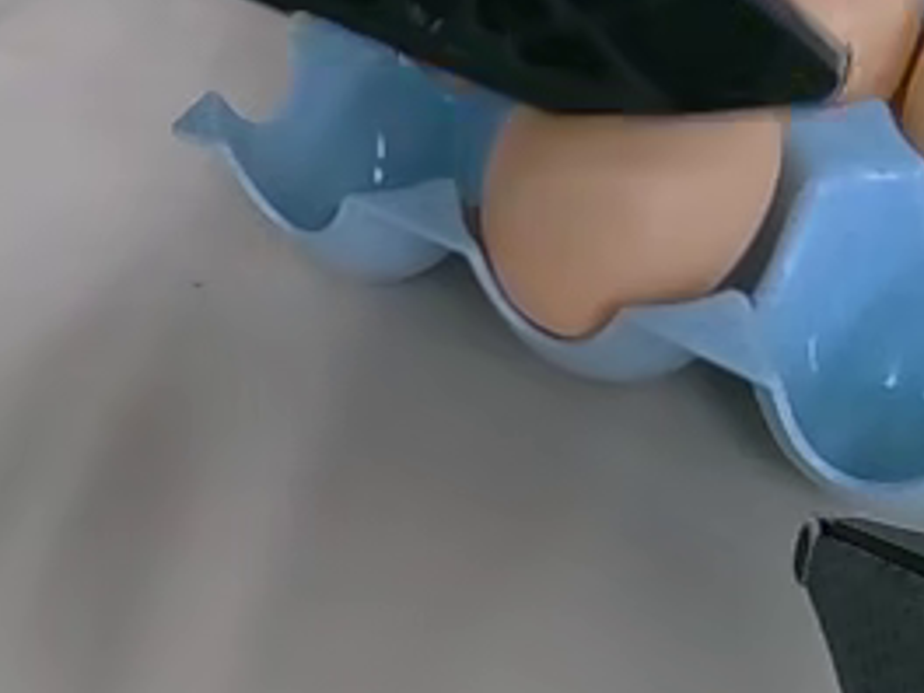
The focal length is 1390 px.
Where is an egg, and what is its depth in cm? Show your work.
Pixel: (610, 215)
Opposite edges: (480, 223), (757, 226)
Apparent span = √((757 - 480)² + (226 - 223)²) = 277 px
Real span ≈ 3.8 cm
Depth = focal length · real span / apparent span = 1390 · 3.8 / 277 = 19.1 cm
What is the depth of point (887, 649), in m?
0.093
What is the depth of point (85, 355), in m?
0.232
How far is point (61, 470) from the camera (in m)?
0.217
